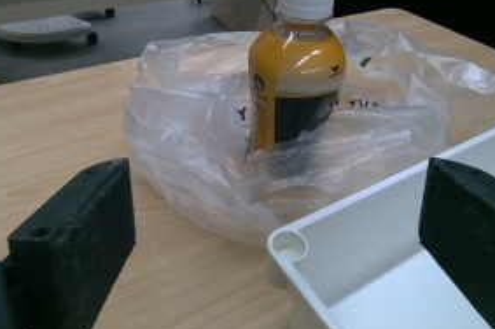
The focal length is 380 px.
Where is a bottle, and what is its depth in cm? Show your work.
Pixel: (299, 79)
Edges: (249, 62), (345, 62)
Span in the image = 345 − 249 = 96 px
Real span ≈ 5.5 cm
Distance from the camera = focal length × real span / span in the image = 380 × 5.5 / 96 = 21.8 cm
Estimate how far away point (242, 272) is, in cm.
25.2
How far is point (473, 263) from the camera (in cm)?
8.1
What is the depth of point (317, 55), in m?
0.21
